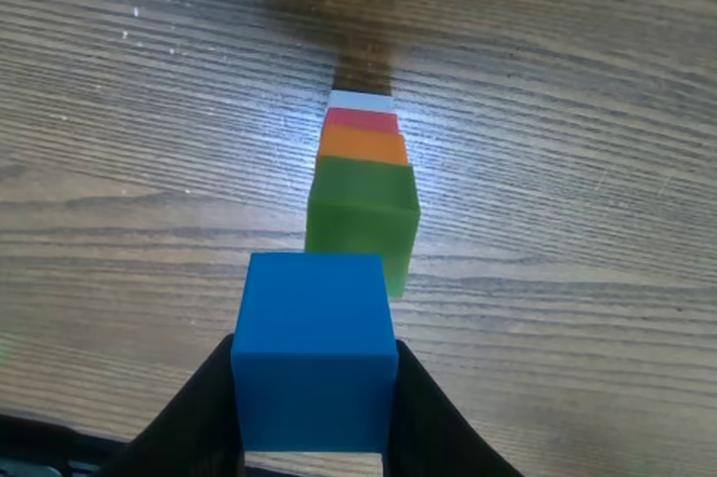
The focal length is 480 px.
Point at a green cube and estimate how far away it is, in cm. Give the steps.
Location: (361, 219)
Endpoints: (307, 211), (414, 233)
Size in pixels = √((414 − 307)² + (233 − 211)²) = 109 px
Actual size ≈ 2.7 cm
Distance from the camera = focal length × actual size / size in pixels = 480 × 2.7 / 109 = 11.9 cm
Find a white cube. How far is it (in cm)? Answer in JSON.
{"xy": [361, 101], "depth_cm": 19.1}
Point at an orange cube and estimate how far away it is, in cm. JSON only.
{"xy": [364, 143], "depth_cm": 14.5}
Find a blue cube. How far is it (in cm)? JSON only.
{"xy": [314, 333], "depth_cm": 8.2}
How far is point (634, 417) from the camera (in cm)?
27.2
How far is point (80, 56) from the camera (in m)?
0.21
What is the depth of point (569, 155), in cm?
20.5
